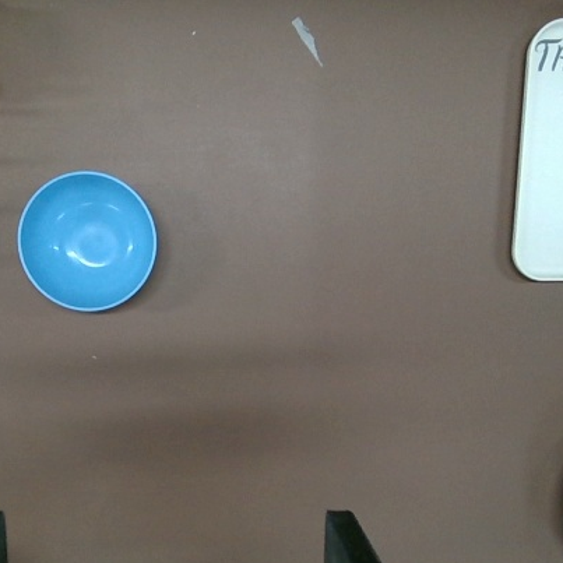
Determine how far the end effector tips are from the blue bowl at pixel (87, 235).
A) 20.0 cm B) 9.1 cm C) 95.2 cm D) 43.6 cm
D)
